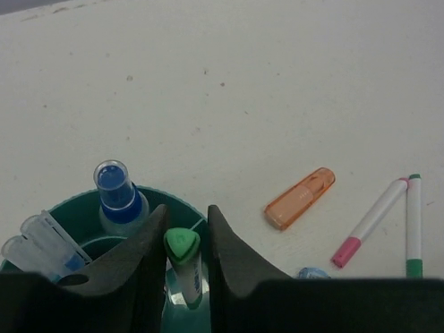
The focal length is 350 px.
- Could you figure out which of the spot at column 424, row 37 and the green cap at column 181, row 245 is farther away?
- Of the pair the spot at column 424, row 37 and the green cap at column 181, row 245, the one farther out is the spot at column 424, row 37.
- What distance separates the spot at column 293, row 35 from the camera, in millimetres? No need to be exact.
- By my estimate, the spot at column 293, row 35 is 464 millimetres from the camera.
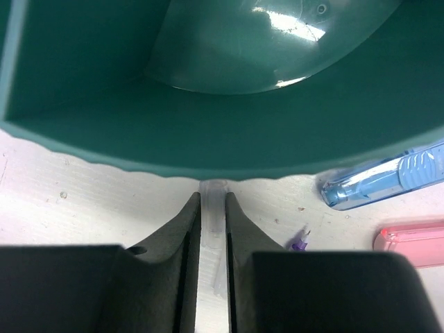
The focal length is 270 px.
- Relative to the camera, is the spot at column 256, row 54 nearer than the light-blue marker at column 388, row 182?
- Yes
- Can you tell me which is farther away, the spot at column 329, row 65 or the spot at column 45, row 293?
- Out of the spot at column 329, row 65 and the spot at column 45, row 293, the one further from the camera is the spot at column 329, row 65.
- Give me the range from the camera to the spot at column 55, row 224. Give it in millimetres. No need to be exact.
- In this image, the depth of the spot at column 55, row 224 is roughly 160 millimetres.
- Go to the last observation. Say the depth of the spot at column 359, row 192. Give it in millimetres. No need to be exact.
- In camera coordinates, the spot at column 359, row 192 has a depth of 136 millimetres.
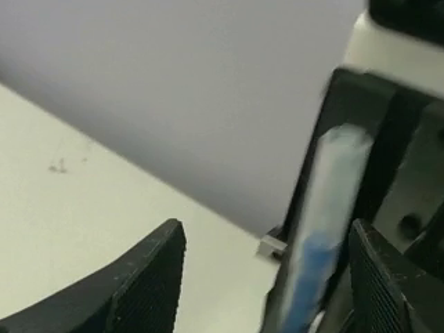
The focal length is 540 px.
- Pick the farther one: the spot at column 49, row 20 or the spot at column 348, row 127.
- Between the spot at column 49, row 20 and the spot at column 348, row 127, the greater distance from the camera belongs to the spot at column 49, row 20.
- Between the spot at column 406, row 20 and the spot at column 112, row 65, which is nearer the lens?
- Depth-wise, of the spot at column 112, row 65 and the spot at column 406, row 20, the nearer is the spot at column 406, row 20.
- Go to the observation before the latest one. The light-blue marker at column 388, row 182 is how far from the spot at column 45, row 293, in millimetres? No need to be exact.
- The direct distance between the spot at column 45, row 293 and the light-blue marker at column 388, row 182 works out to 144 millimetres.
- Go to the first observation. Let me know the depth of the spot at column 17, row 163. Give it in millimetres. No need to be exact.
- From where the picture was taken, the spot at column 17, row 163 is about 336 millimetres away.
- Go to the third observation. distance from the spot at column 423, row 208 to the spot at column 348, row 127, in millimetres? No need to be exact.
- The distance from the spot at column 423, row 208 to the spot at column 348, row 127 is 39 millimetres.
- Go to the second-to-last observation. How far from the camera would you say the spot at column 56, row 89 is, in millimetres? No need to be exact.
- The spot at column 56, row 89 lies at roughly 49 millimetres from the camera.
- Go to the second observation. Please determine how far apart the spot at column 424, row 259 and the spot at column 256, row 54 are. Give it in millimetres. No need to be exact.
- Straight-line distance, the spot at column 424, row 259 to the spot at column 256, row 54: 145 millimetres.
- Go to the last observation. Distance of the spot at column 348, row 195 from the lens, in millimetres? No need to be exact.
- The spot at column 348, row 195 appears at a camera distance of 179 millimetres.
